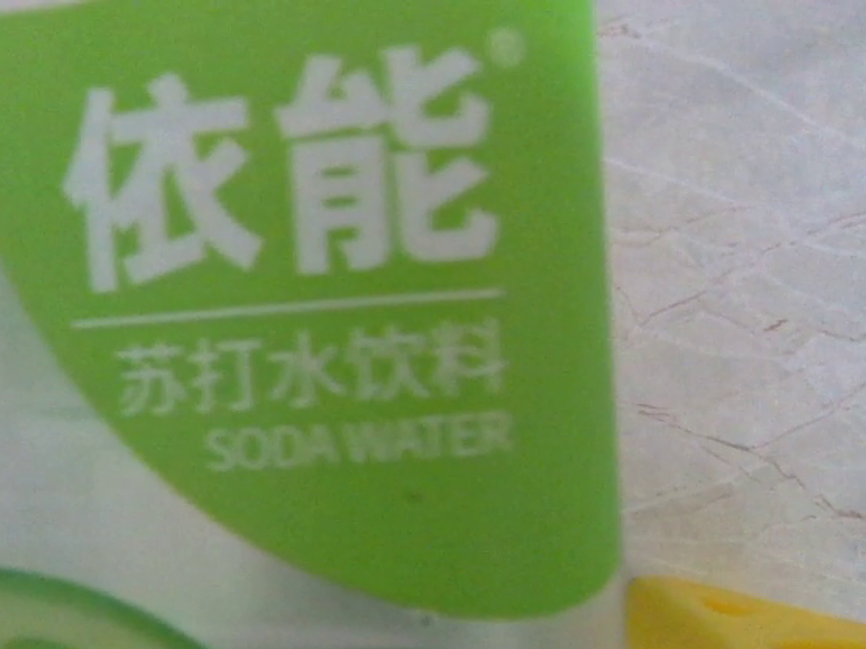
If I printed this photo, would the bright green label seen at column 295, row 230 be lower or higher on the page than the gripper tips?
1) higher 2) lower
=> 1
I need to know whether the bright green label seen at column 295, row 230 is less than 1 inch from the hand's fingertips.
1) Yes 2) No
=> 2
